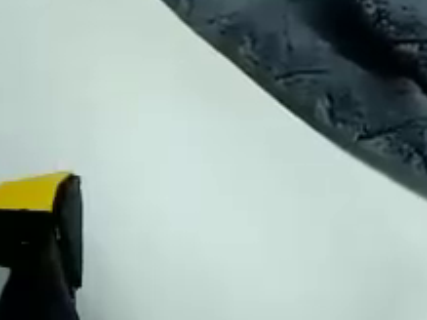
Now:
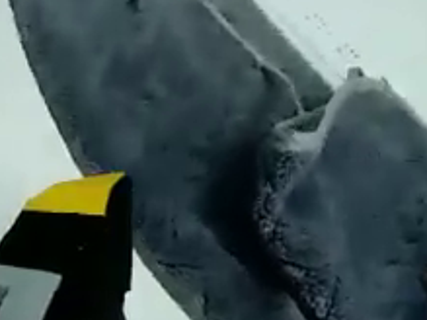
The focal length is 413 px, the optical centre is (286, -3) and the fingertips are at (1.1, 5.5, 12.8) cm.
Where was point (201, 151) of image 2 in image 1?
out of view
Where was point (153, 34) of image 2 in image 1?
out of view
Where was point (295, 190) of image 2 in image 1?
out of view
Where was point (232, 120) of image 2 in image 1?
out of view
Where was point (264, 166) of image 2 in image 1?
out of view
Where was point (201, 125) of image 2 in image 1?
out of view
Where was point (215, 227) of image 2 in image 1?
[329, 38]
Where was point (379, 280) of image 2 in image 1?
out of view
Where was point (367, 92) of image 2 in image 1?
out of view
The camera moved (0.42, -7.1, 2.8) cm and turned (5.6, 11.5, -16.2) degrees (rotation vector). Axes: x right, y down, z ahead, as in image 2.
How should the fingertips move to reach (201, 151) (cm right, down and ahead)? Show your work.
In image 1: out of view, so can't triangulate
Depth by eye ≈ 20.5 cm
Right of the camera ≈ -4.5 cm
Down from the camera ≈ 8.1 cm
From the fingertips = (right, down, depth) − fingertips = (-4.5, 8.1, 20.5) − (1.1, 5.5, 12.8) = (-5.6, 2.6, 7.7) cm
Between the fingers? no
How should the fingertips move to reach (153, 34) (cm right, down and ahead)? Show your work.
In image 1: out of view, so can't triangulate
Depth by eye ≈ 25.0 cm
Right of the camera ≈ -8.4 cm
Down from the camera ≈ 2.3 cm
From the fingertips = (right, down, depth) − fingertips = (-8.4, 2.3, 25.0) − (1.1, 5.5, 12.8) = (-9.5, -3.2, 12.2) cm
Between the fingers? no
